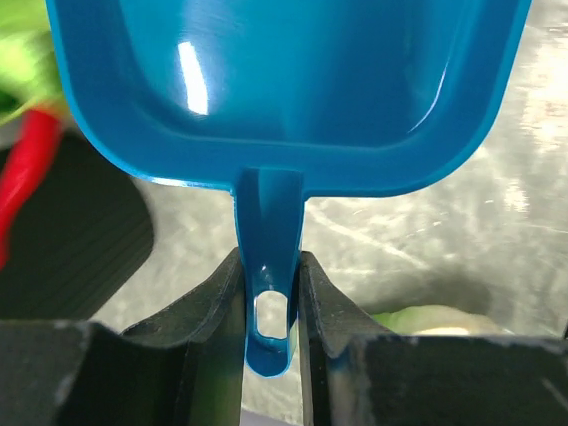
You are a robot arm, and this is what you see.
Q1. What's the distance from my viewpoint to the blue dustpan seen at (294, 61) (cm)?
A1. 11.8

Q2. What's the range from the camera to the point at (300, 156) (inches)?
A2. 4.9

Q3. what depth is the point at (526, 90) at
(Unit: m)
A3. 0.259

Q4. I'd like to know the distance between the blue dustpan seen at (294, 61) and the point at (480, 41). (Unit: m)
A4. 0.052

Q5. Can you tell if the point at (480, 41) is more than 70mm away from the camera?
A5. Yep

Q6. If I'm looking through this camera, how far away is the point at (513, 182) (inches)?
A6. 11.4

